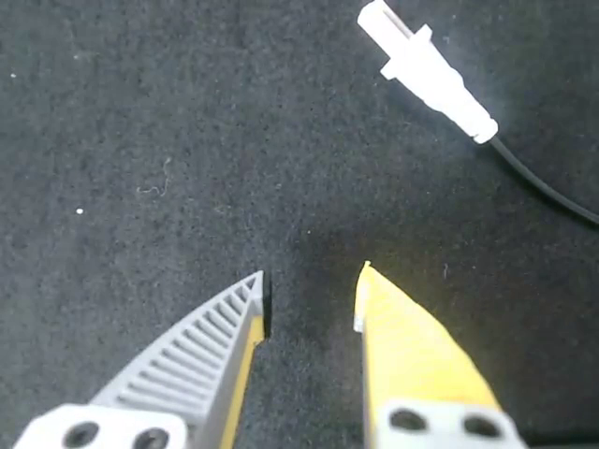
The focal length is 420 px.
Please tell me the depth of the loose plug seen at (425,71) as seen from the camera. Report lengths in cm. 11.9 centimetres.
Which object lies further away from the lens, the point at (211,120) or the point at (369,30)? The point at (211,120).
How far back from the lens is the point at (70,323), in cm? 15.1 centimetres.
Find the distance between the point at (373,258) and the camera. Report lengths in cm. 14.1 centimetres.
